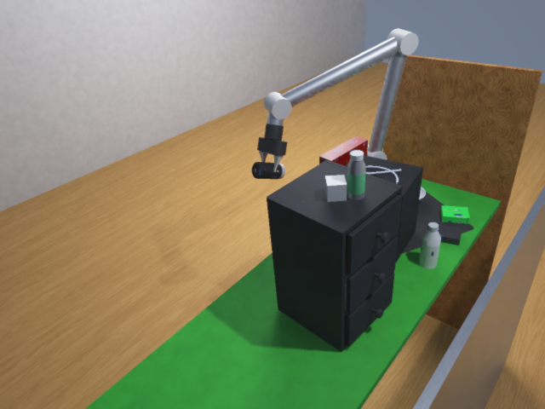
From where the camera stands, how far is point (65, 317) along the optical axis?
8.424 feet

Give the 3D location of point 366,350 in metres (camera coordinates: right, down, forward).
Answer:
(0.254, 0.394, 1.186)

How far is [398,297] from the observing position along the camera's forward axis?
1.334m

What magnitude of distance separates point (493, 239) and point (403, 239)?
680 millimetres

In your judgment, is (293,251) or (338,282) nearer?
(338,282)

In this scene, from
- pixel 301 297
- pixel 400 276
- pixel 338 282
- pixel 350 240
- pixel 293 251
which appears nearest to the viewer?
pixel 350 240

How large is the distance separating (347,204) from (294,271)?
0.807 ft

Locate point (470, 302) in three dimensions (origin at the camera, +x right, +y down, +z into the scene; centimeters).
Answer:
(96.4, 47.5, 214.0)

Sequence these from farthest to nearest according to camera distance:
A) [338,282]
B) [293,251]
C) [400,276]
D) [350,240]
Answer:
[400,276] → [293,251] → [338,282] → [350,240]

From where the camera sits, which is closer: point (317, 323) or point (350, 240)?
point (350, 240)

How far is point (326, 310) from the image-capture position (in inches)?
45.15

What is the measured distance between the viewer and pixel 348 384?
110.6 cm

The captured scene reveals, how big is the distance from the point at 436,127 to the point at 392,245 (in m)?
0.876

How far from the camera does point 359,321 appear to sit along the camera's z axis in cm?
117.5

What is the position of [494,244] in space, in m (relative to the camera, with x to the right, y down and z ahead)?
(0.965, 0.176, 1.911)

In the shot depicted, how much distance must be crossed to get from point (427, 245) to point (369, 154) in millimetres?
556

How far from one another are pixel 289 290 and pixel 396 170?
0.540 m

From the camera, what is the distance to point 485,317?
933mm

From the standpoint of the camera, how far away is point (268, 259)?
153.1 centimetres

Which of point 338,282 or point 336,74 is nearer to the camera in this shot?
point 338,282

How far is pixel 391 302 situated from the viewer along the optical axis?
4.255 feet

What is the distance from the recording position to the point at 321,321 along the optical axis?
3.901 ft

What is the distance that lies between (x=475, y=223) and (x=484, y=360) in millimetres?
559
